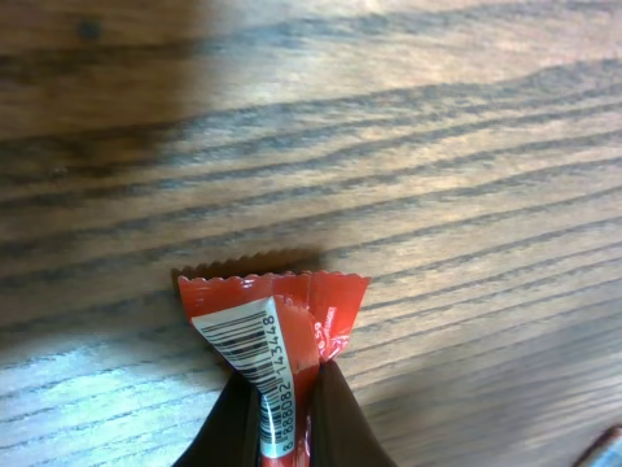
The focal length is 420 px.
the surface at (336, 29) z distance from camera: 6.6 centimeters
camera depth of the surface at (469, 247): 10.6 centimeters
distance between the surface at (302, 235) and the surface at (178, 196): 2.6 centimeters
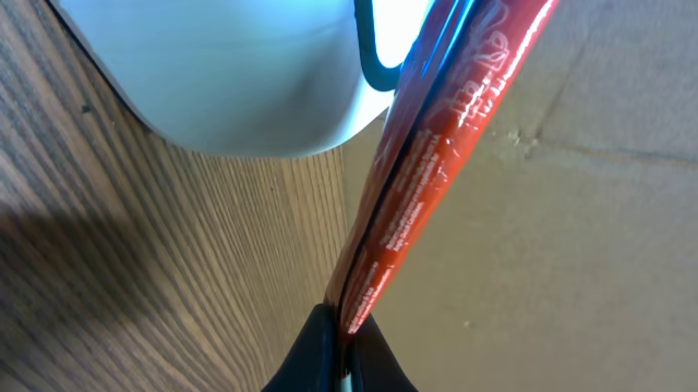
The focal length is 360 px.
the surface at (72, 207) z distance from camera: 8.9 centimeters
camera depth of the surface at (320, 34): 7.4 centimeters
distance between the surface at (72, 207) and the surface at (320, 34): 7.5 centimeters
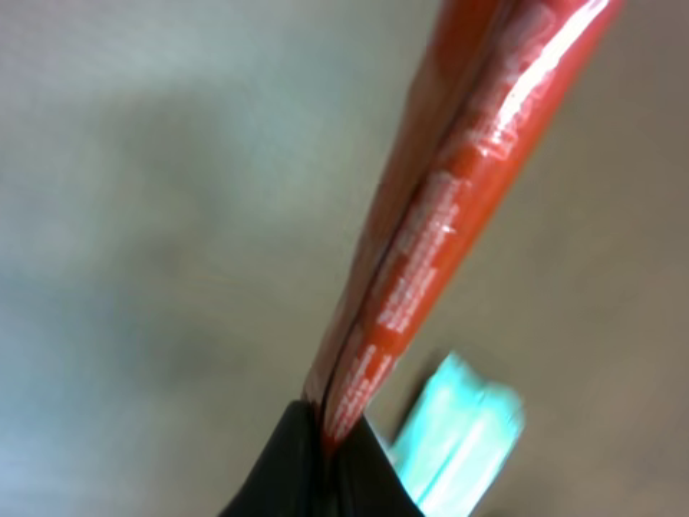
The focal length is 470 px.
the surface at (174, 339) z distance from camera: 24.8 centimeters
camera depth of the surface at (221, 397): 26.5 centimeters
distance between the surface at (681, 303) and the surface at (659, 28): 20.6 centimeters
